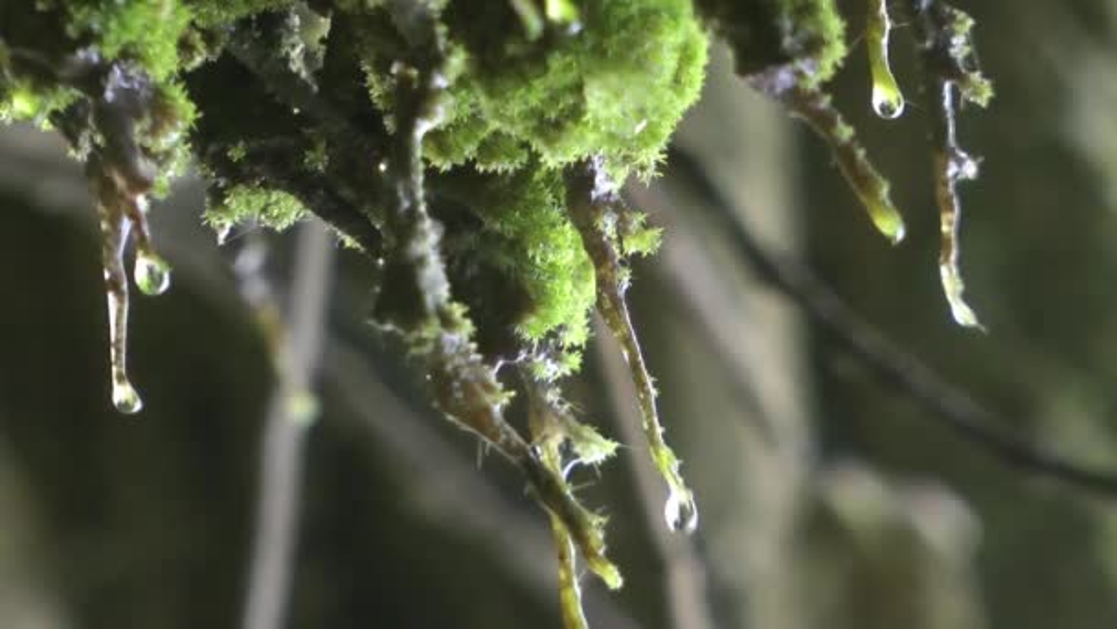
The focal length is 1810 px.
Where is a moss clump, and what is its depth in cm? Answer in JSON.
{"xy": [539, 252], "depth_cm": 17.7}
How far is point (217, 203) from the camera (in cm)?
18.3
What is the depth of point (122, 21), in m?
0.161
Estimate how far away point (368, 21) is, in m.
0.173
